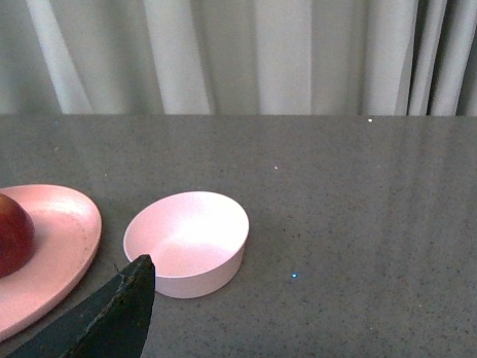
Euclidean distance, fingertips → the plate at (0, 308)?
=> 39.8 cm.
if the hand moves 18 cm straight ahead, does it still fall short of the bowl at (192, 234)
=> Yes.
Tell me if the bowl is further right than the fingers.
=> No.
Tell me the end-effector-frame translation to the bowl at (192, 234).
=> Left by 11.7 cm, down by 21.5 cm, forward by 28.5 cm.
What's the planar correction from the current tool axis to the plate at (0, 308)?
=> Left by 27.4 cm, down by 22.2 cm.
